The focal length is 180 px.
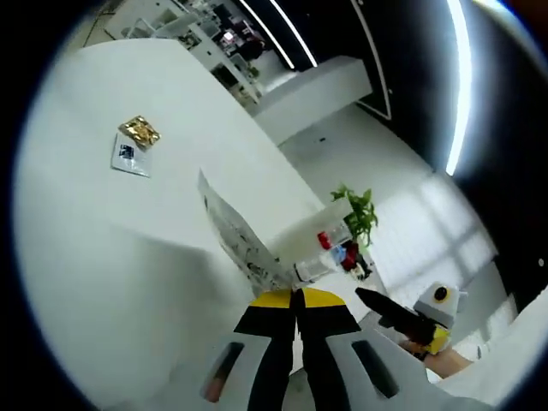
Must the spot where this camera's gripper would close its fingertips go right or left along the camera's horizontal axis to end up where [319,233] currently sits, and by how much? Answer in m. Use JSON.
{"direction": "right", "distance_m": 0.044}

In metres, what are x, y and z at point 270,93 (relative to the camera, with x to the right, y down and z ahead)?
(-0.361, -1.906, 2.494)

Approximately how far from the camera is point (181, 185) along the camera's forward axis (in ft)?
0.764

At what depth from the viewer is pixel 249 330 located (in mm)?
65

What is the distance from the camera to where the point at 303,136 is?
341.6 centimetres

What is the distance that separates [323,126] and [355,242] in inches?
116.05

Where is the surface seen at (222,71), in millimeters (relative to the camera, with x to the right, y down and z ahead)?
(-1202, -2386, 2245)

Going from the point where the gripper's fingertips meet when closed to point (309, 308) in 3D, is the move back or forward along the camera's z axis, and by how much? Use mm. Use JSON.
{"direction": "back", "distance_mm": 42}

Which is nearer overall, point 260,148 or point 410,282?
point 260,148

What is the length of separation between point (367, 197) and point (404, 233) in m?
1.448

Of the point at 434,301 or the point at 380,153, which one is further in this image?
the point at 380,153

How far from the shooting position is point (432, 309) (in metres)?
0.177

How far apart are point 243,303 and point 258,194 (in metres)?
0.312

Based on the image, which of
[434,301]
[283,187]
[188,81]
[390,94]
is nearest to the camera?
[434,301]

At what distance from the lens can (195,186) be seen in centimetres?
26.2

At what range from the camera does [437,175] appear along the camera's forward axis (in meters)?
2.100

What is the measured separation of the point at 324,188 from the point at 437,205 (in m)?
1.817

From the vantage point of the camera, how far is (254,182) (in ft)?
1.655

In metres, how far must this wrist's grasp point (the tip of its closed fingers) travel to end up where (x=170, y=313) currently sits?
0.124

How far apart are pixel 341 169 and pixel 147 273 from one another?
2951mm

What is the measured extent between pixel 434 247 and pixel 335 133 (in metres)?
2.601

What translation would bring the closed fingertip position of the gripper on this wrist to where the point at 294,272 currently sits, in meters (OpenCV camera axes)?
(0.006, 0.033, 0.110)

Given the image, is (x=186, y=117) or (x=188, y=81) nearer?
(x=186, y=117)

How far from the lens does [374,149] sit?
2711mm

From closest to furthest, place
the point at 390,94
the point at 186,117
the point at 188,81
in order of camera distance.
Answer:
the point at 186,117, the point at 188,81, the point at 390,94

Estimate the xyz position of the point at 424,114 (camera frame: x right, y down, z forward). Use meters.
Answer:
(2.045, -1.497, 1.951)

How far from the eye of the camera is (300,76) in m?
2.373
